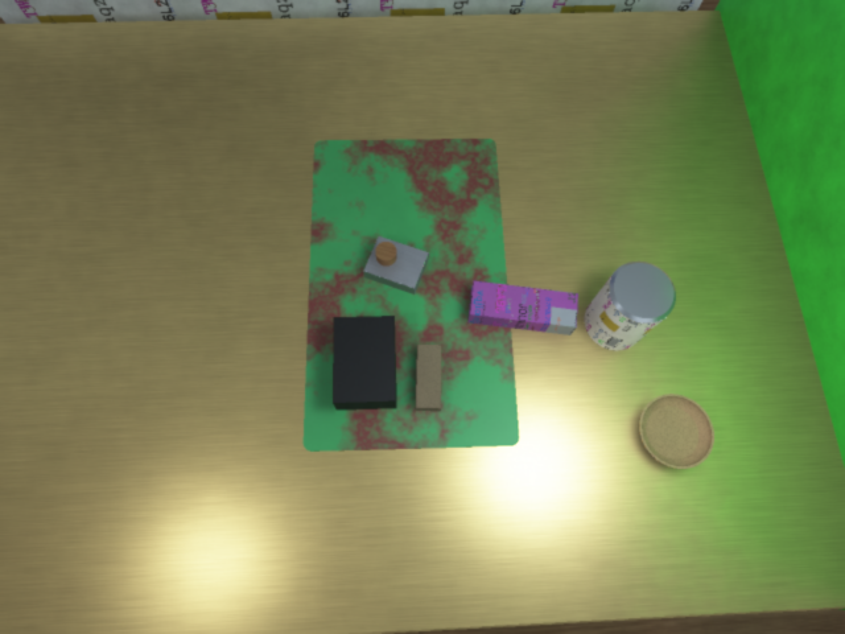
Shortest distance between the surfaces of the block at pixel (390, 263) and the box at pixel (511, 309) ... 66 mm
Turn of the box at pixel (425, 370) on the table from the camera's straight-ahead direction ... 2°
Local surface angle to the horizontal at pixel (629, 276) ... 0°
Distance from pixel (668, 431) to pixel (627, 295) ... 182 mm
